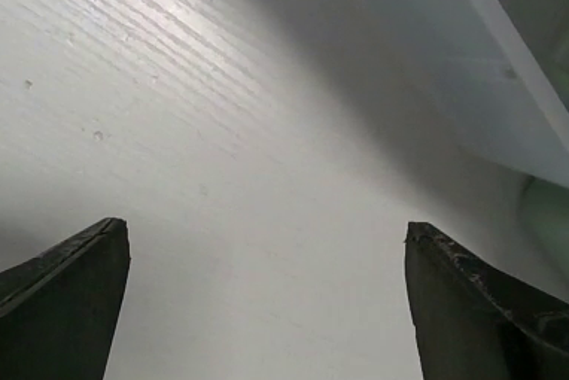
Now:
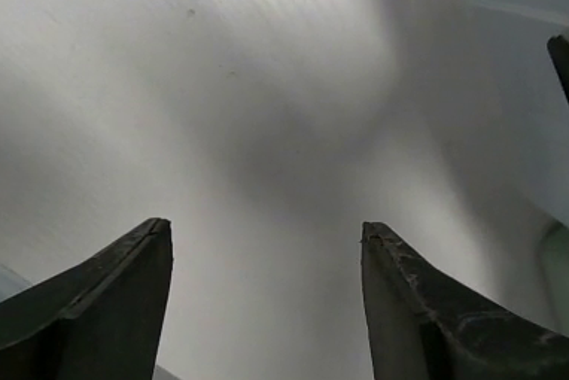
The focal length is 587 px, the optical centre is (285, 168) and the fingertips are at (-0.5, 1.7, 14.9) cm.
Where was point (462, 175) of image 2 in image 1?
[406, 155]
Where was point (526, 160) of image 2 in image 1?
[470, 117]
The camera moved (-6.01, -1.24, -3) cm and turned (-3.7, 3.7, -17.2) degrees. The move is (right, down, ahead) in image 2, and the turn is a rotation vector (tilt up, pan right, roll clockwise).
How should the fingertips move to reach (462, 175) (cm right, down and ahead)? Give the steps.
In image 1: (406, 155)
Lens distortion: small
With the camera's turn undone = (406, 155) rotated by (3.7, -3.7, 17.2) degrees = (372, 148)
Parallax in x = 372 - 462 = -90 px
Pixels from centre = 372 - 285 = 87 px
Depth = (focal length * move right - pixels from centre * move ahead) / parallax = (587 * (-6.01) - 87 * (-3)) / (-90) = (-3527.87 - (-261)) / (-90) = -3266.87 / (-90) = 36.3 cm
Right of the camera = (x - centre x) * depth / focal length = (462 - 285) * 36.3 / 587 = 10.9 cm
Down from the camera = (y - centre y) * depth / focal length = (175 - 168) * 36.3 / 587 = 0.4 cm
From the fingertips = (right, down, depth) - fingertips = (10.9, 0.4, 36.3) - (-0.5, 1.7, 14.9) = (11.4, -1.3, 21.4) cm
Is that point where the fingertips would close? no
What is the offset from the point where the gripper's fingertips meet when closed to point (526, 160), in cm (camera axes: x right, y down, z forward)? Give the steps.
In image 1: (470, 117)
Lens distortion: small
With the camera's turn undone = (470, 117) rotated by (3.7, -3.7, 17.2) degrees = (443, 131)
Parallax in x = 443 - 526 = -83 px
Pixels from centre = 443 - 285 = 158 px
Depth = (focal length * move right - pixels from centre * move ahead) / parallax = (587 * (-6.01) - 158 * (-3)) / (-83) = (-3527.87 - (-474)) / (-83) = -3053.87 / (-83) = 36.8 cm
Right of the camera = (x - centre x) * depth / focal length = (526 - 285) * 36.8 / 587 = 15.1 cm
Down from the camera = (y - centre y) * depth / focal length = (160 - 168) * 36.8 / 587 = -0.5 cm
From the fingertips = (right, down, depth) - fingertips = (15.1, -0.5, 36.8) - (-0.5, 1.7, 14.9) = (15.6, -2.2, 21.9) cm
Is that point where the fingertips would close? no
